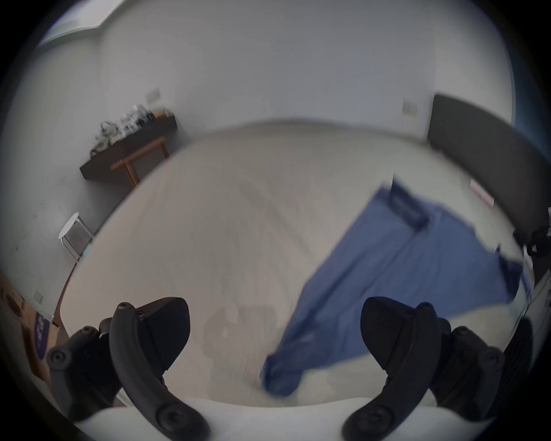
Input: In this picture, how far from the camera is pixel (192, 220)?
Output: The camera is 41.4 cm from pixel (192, 220).
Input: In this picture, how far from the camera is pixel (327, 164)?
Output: The camera is 61.6 cm from pixel (327, 164).
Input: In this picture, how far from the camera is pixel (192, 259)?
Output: The camera is 32.1 cm from pixel (192, 259).
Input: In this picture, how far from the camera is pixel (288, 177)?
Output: The camera is 54.5 cm from pixel (288, 177).
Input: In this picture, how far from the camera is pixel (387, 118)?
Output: The camera is 94.1 cm from pixel (387, 118).
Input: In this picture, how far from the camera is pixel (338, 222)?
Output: The camera is 38.1 cm from pixel (338, 222).
